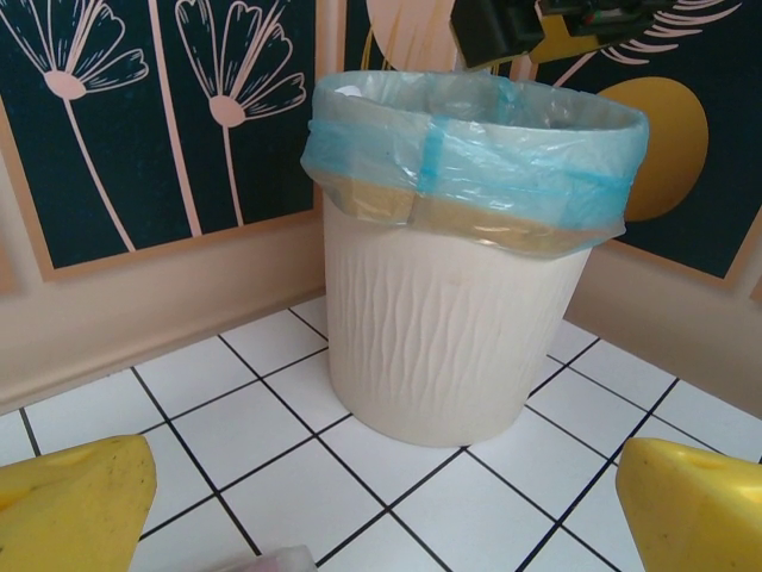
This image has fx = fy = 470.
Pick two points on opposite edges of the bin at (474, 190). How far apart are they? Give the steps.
True span ≈ 37.9 cm
Edges: (418, 444), (488, 76)
Apparent span = √((488 − 418)² + (444 − 76)²) = 375 px
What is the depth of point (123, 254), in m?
0.492
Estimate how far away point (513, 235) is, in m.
0.310
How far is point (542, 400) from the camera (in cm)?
51.2
